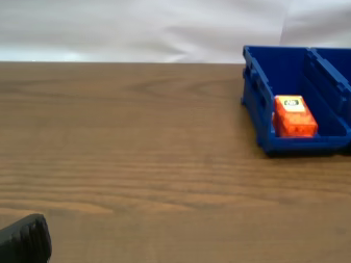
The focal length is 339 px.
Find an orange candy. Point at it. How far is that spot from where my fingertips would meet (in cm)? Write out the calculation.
Where the fingertips would meet: pixel (205, 238), depth ≈ 9.6 cm
Orange candy: pixel (295, 116), depth ≈ 39.8 cm
Forward = object depth - fingertip depth = 39.8 - 9.6 = 30.2 cm
Right of the fingertips ≈ 10.6 cm
Down from the fingertips ≈ -3.4 cm
Total distance = sqrt(forward^2 + right^2 + down^2) = sqrt(30.2^2 + 10.6^2 + (-3.4)^2) = 32.2 cm
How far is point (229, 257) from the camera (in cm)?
28.5
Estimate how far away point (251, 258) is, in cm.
28.5
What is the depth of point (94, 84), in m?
0.537
